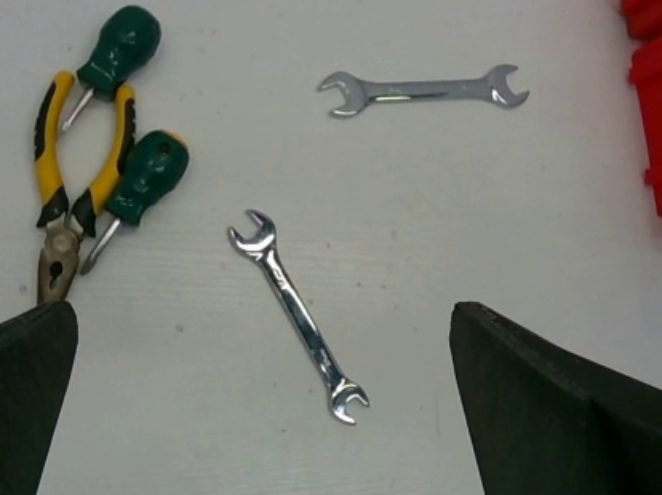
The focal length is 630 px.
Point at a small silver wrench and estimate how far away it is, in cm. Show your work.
Position in the image: (298, 318)
Edge pixels: (253, 235), (352, 401)
Span in pixels = sqrt((352 - 253)^2 + (401 - 235)^2) = 193 px
True span ≈ 12.2 cm
Distance = focal length * true span / span in pixels = 630 * 12.2 / 193 = 39.8 cm
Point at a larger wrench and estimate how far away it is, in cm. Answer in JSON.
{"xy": [422, 91], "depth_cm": 45.6}
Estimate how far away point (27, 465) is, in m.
0.123
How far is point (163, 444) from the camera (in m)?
0.359
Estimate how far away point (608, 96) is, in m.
0.509
